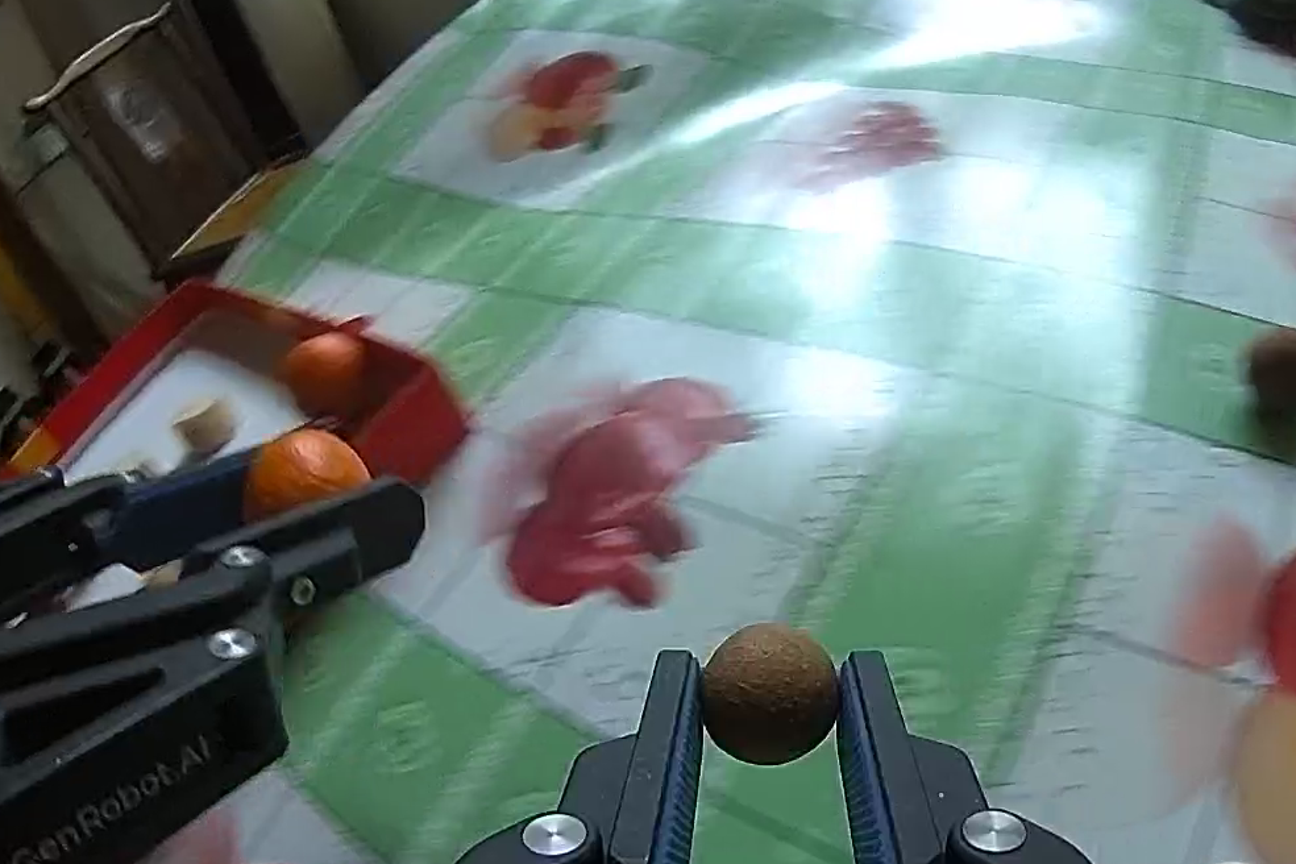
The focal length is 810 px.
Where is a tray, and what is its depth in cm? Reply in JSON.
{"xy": [410, 408], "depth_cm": 24.1}
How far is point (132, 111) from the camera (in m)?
1.24
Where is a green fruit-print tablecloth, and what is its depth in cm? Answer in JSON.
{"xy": [946, 274], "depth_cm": 26.3}
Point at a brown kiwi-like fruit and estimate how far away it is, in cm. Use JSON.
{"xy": [1286, 372], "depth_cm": 18.4}
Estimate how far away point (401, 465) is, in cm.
24.3
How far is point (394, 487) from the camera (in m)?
0.15
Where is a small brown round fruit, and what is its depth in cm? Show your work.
Position in the image: (768, 692)
Edge pixels: (769, 623), (769, 765)
Size in the image = 765 - 623 = 142 px
Physical size ≈ 2.1 cm
Distance = focal length × physical size / size in the image = 810 × 2.1 / 142 = 12.0 cm
